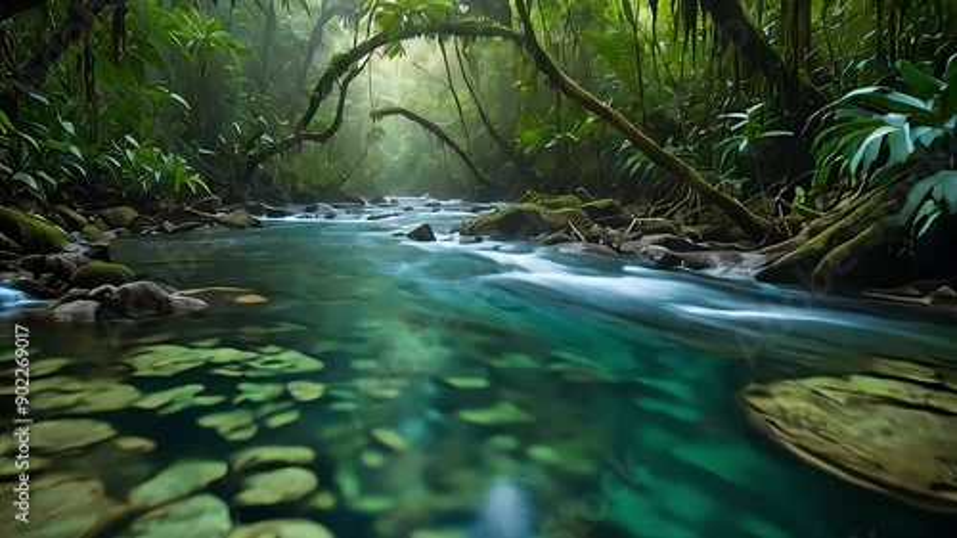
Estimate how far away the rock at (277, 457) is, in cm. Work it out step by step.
Opposite edges: (229, 461), (315, 451)
Real span ≈ 25.0 cm
Apparent span = √((315 − 229)² + (461 − 451)²) = 87 px
Focal length ≈ 550 px
Depth = focal length × real span ÷ apparent span = 550 × 25.0 ÷ 87 = 158.0 cm
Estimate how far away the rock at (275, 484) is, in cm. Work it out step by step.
Opposite edges: (233, 498), (317, 485)
Real span ≈ 22.0 cm
Apparent span = √((317 − 233)² + (498 − 485)²) = 85 px
Depth = focal length × real span ÷ apparent span = 550 × 22.0 ÷ 85 = 142.4 cm
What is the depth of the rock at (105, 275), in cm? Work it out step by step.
Opposite edges: (68, 282), (134, 274)
Real span ≈ 40.8 cm
Apparent span = √((134 − 68)² + (282 − 274)²) = 66 px
Depth = focal length × real span ÷ apparent span = 550 × 40.8 ÷ 66 = 340.0 cm
